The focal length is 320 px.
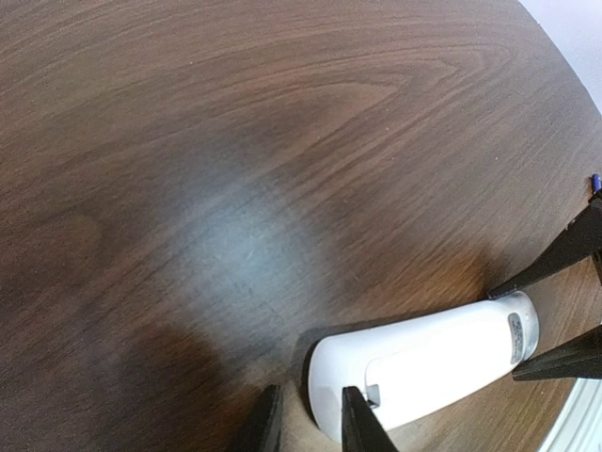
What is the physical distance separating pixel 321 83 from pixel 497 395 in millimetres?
208

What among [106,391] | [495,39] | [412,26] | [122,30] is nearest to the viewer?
[106,391]

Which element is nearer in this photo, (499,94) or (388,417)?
(388,417)

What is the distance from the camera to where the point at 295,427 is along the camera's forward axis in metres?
0.115

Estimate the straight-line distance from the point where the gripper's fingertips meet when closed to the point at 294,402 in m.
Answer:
0.031

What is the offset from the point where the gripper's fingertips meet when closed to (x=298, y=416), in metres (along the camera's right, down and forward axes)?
(-0.005, 0.022, 0.024)

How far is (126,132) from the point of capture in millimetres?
124

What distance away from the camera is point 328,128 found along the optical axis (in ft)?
0.512

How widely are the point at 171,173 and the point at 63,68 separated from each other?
3.89 inches

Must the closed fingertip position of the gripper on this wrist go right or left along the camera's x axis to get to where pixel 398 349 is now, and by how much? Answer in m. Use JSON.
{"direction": "right", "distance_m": 0.034}

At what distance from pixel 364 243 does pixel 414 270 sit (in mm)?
30

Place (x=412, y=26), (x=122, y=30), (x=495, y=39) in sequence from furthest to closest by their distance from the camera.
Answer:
(x=495, y=39)
(x=412, y=26)
(x=122, y=30)

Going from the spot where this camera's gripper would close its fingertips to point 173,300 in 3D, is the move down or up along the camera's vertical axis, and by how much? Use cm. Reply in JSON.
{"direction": "up", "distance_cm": 2.7}

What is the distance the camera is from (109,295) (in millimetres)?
107

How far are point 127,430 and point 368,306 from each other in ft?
0.384

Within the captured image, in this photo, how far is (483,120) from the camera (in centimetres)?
20.4

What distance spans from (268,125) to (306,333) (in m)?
0.097

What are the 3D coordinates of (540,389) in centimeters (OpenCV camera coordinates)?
(16.0, 10.6, 16.1)

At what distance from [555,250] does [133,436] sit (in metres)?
0.205

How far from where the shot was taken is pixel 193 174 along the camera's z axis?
0.424ft

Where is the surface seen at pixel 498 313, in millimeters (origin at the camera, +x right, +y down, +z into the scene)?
(96, 39, 138)

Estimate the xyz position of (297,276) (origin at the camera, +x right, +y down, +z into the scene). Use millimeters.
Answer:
(-5, 17, 132)

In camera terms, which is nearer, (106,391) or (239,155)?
(106,391)

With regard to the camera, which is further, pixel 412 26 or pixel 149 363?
pixel 412 26

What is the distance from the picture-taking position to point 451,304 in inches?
6.01

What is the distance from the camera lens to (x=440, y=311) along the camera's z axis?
15.0 centimetres

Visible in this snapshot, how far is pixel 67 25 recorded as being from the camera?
12.5 centimetres
